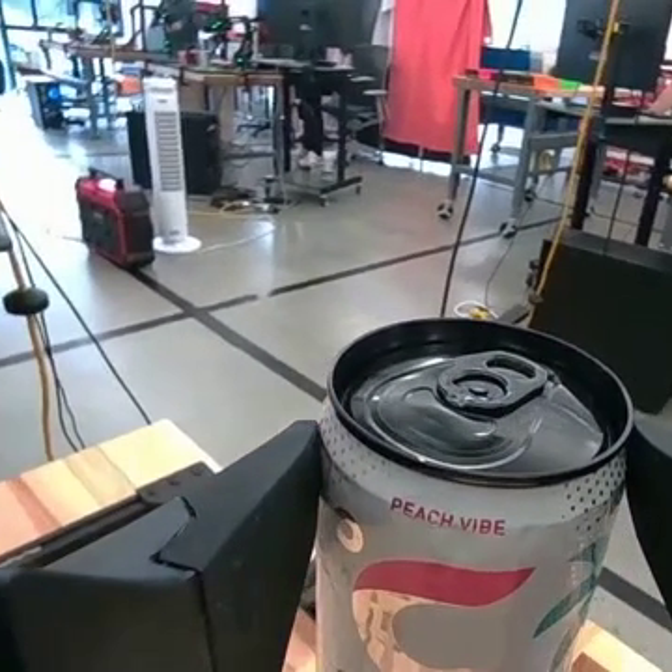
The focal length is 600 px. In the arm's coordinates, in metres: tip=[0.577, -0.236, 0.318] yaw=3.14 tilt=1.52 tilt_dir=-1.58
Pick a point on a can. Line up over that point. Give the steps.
Can: pixel (478, 417)
Spot straight below the gripper: (480, 442)
Error right in the image ≈ -0.001 m
Error up in the image ≈ -0.001 m
Image right, in the arm's axes = (cos(yaw), sin(yaw)) = (cos(3.14), sin(3.14)) = (-1.000, 0.002)
Image up, in the arm's axes = (-sin(yaw), cos(yaw)) = (-0.002, -1.000)
Move = error right × image right + error up × image up = -0.001 × (-1.000, 0.002) + (-0.001) × (-0.002, -1.000) = (0.001, 0.001) m
New position = tip + move = (0.577, -0.236) + (0.001, 0.001) = (0.578, -0.235) m
Length of the move = √(0.001² + 0.001²) = 0.001 m
Lined up already (within 0.02 m)? 0.001 < 0.02, so yes
